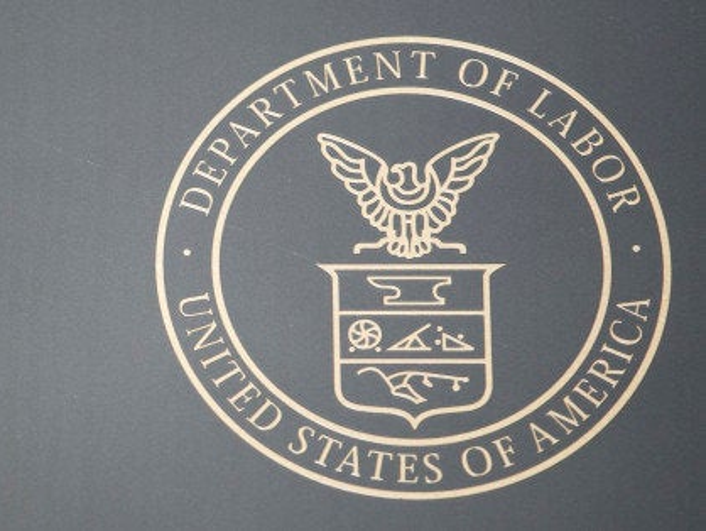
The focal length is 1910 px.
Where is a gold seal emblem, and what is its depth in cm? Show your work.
Position in the image: (414, 266)
Edges: (161, 246), (667, 291)
Span in pixels = sqrt((667 - 161)^2 + (291 - 246)^2) = 508 px
Actual span ≈ 44.5 cm
Depth = focal length * actual span / span in pixels = 1910 * 44.5 / 508 = 167.3 cm
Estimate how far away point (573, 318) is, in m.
1.66
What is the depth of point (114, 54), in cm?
168.1
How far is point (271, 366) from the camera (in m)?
1.67
